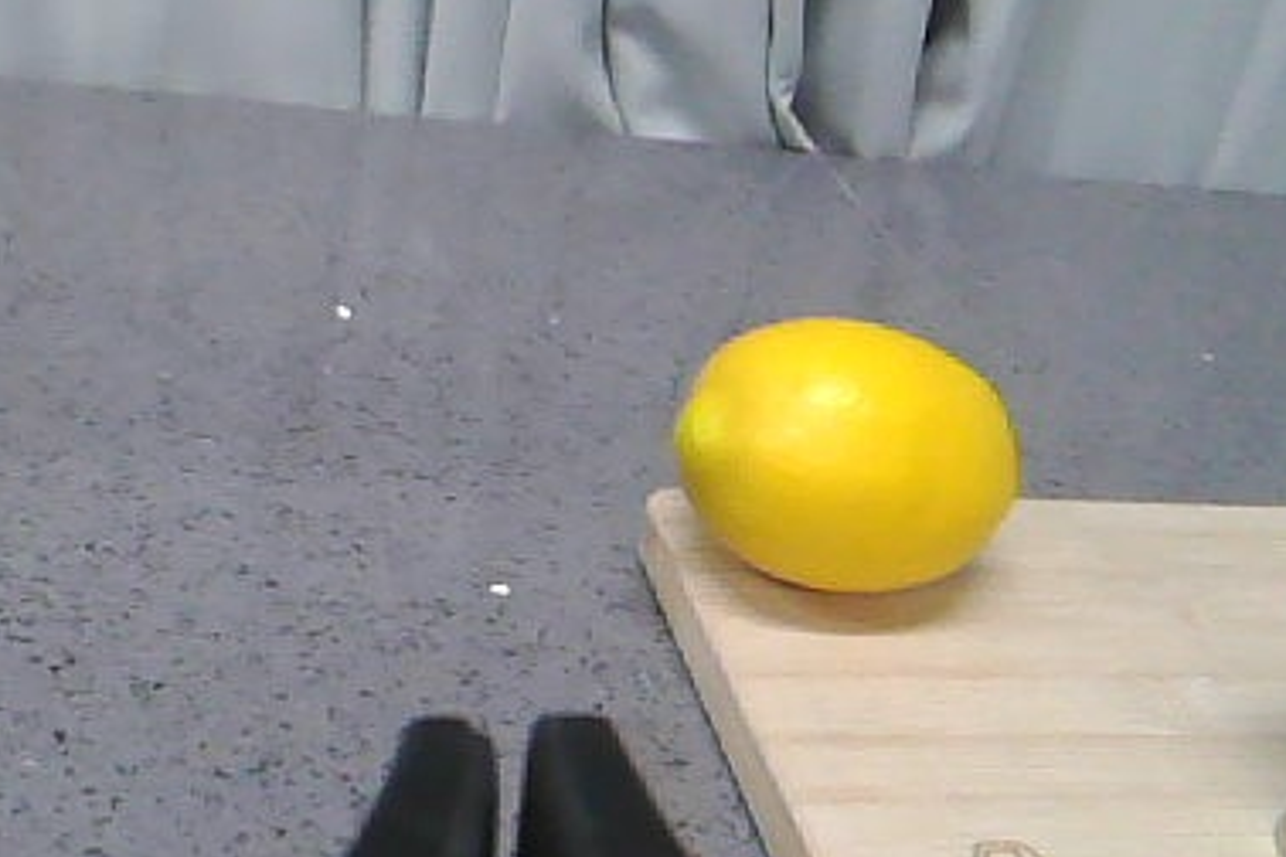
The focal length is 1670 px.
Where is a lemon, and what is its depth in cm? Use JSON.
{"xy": [845, 454], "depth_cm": 36.6}
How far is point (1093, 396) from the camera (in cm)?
57.5
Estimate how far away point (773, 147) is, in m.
0.76
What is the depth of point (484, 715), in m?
0.38
